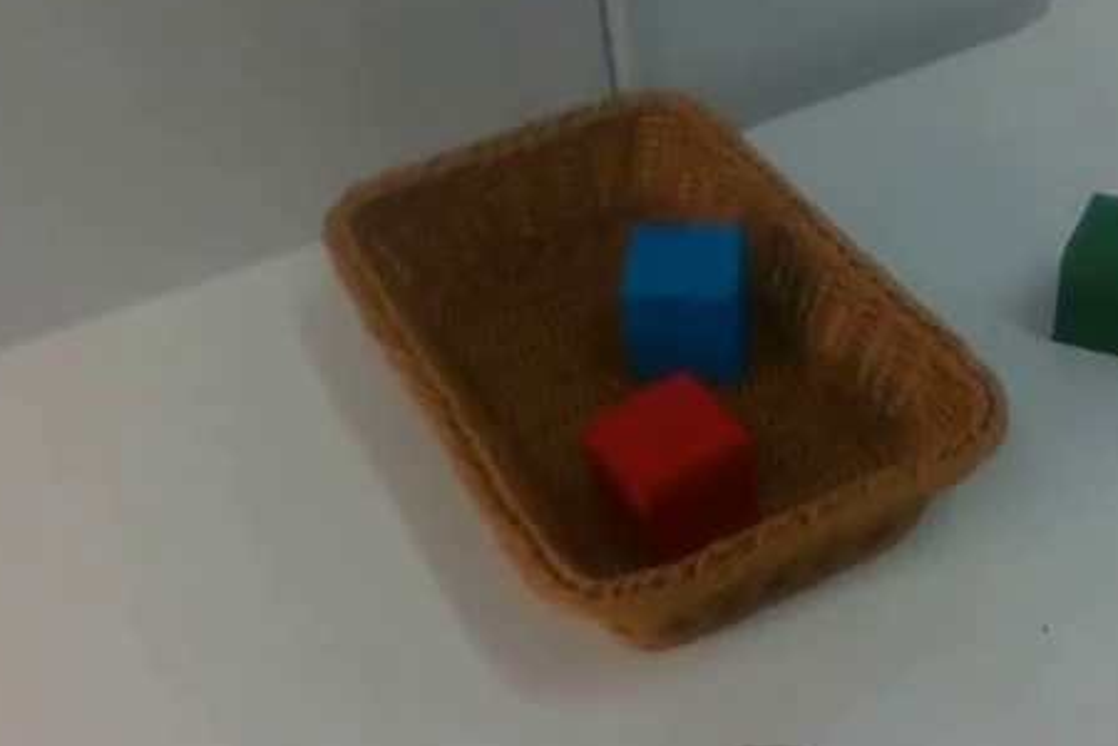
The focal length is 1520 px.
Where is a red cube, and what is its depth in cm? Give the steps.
Pixel: (669, 456)
Edge pixels: (604, 503), (747, 432)
Size in the image = √((747 - 604)² + (503 - 432)²) = 160 px
True size ≈ 6.4 cm
Distance from the camera = focal length · true size / size in the image = 1520 · 6.4 / 160 = 60.8 cm
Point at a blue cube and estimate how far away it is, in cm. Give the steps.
Pixel: (681, 299)
Edge pixels: (619, 304), (746, 304)
Size in the image = 746 - 619 = 127 px
True size ≈ 5.4 cm
Distance from the camera = focal length · true size / size in the image = 1520 · 5.4 / 127 = 64.6 cm
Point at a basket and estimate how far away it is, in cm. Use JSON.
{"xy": [475, 257], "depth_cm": 73.3}
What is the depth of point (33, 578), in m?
0.64
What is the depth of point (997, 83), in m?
0.84
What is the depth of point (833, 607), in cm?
59.0
